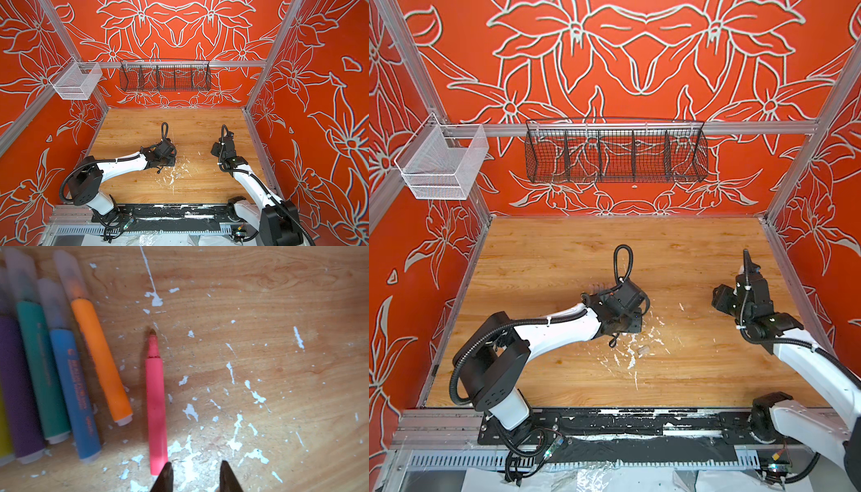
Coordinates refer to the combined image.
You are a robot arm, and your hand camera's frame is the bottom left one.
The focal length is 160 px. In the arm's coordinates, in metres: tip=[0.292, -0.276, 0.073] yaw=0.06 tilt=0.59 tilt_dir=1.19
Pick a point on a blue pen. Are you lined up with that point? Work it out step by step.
Blue pen: pixel (75, 395)
Spot straight below the gripper: (174, 440)
Error right in the picture ≈ -0.079 m
Error up in the picture ≈ 0.041 m
Picture right, in the arm's axes = (cos(yaw), sin(yaw)) = (cos(0.06), sin(0.06)) = (0.998, 0.060)
Picture up, in the arm's axes = (-sin(yaw), cos(yaw)) = (-0.060, 0.998)
Move = error right × picture right + error up × picture up = -0.079 × (0.998, 0.060) + 0.041 × (-0.060, 0.998) = (-0.081, 0.036) m
New position = tip + move = (0.292, -0.276) + (-0.081, 0.036) = (0.211, -0.240) m
Length of the move = √((-0.081)² + 0.036²) = 0.089 m
Lined up (within 0.02 m)? 0.089 ≥ 0.02, so no
